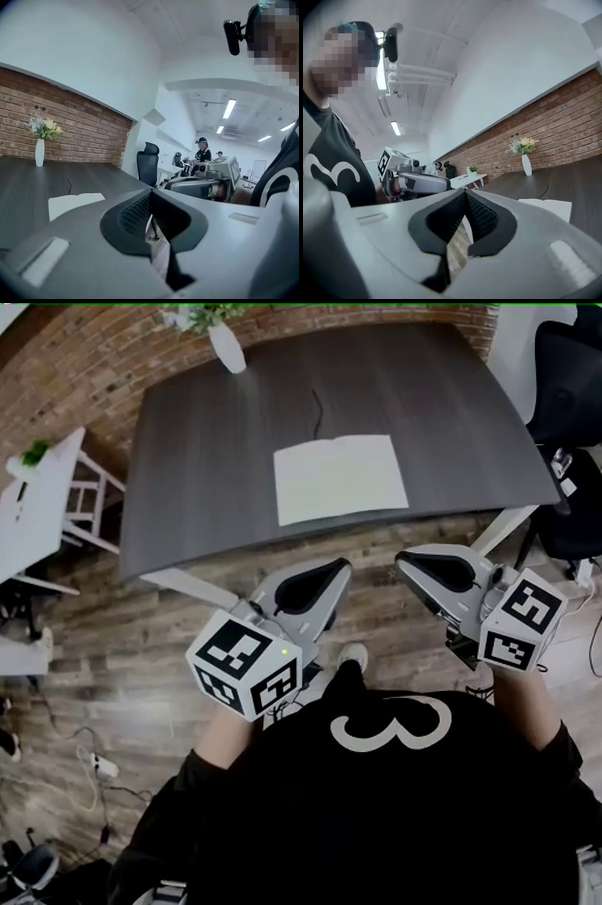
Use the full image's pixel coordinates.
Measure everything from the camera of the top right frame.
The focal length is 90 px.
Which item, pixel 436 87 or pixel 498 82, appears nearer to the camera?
pixel 498 82

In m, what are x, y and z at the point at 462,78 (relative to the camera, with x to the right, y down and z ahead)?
(0.149, -1.306, 1.341)

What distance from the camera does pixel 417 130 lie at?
4201 millimetres

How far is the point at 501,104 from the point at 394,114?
9.535ft

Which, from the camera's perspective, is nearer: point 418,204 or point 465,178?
point 418,204

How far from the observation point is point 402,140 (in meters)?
3.997

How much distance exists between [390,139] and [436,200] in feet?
15.371

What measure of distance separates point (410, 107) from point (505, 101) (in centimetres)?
289.7

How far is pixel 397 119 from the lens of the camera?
9.317ft

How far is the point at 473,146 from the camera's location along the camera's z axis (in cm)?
160.0

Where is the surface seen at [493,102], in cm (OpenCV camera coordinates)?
(48.0, -56.0, 90.9)

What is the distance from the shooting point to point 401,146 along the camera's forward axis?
13.005 feet

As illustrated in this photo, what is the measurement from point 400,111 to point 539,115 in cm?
310.3

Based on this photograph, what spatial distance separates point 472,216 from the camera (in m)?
0.087

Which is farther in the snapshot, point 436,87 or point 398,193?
point 436,87

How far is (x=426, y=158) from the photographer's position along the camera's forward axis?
4.387 m

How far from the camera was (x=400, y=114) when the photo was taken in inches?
100.00
